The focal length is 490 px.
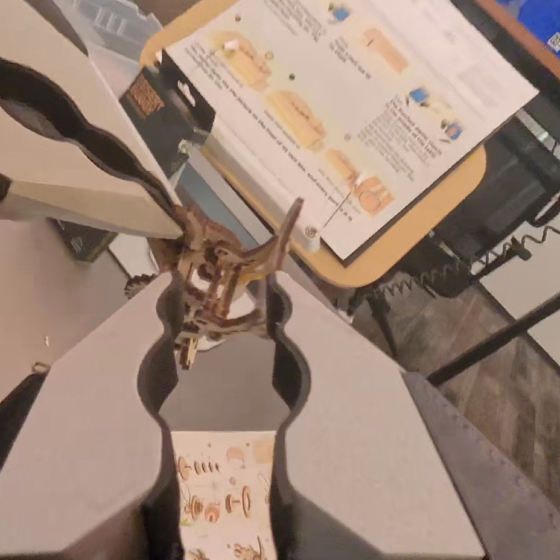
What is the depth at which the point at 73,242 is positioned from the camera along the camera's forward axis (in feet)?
1.587

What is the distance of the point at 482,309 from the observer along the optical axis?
427.9 centimetres

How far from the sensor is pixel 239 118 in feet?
1.663

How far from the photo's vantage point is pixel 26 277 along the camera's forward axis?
1.414 ft

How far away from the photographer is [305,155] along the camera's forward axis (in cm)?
51.1

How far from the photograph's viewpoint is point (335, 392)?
8.9 centimetres

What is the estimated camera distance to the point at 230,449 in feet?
1.409

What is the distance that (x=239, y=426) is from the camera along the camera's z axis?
488 mm

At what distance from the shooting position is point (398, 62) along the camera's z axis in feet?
1.845

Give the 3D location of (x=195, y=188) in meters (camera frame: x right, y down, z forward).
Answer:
(-0.141, -0.142, 0.776)
